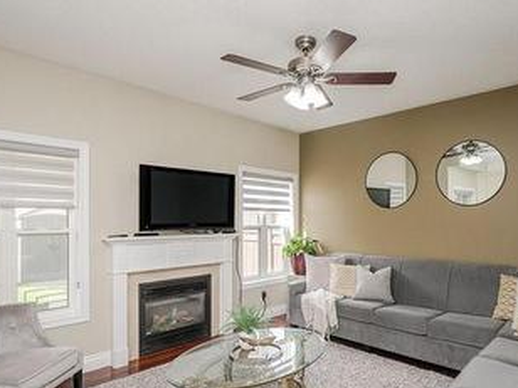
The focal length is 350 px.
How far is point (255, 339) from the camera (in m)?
2.504
